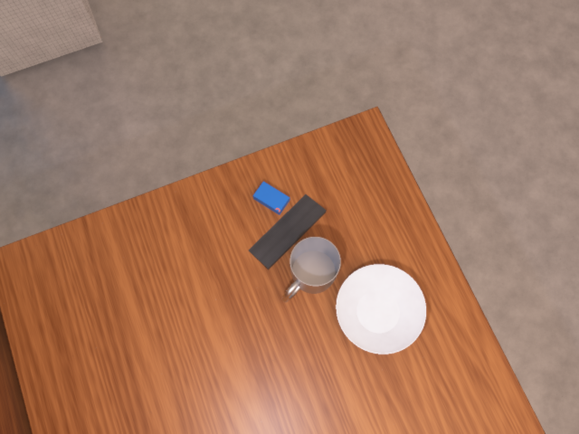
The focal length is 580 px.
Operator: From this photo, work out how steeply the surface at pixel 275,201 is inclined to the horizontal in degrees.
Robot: 0 deg
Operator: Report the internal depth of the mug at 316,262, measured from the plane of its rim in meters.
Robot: 0.074 m
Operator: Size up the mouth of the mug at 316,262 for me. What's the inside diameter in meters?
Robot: 0.078 m
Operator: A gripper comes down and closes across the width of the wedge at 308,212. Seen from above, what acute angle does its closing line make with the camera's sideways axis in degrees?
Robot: 45 deg
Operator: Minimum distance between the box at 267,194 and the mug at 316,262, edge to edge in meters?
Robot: 0.080 m
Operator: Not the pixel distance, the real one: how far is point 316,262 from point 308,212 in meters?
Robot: 0.091 m
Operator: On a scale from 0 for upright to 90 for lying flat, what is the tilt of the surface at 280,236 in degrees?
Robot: 77 deg
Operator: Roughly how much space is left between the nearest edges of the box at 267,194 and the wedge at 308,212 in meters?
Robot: 0.005 m
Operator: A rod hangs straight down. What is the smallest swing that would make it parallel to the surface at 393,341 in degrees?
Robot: 48 deg
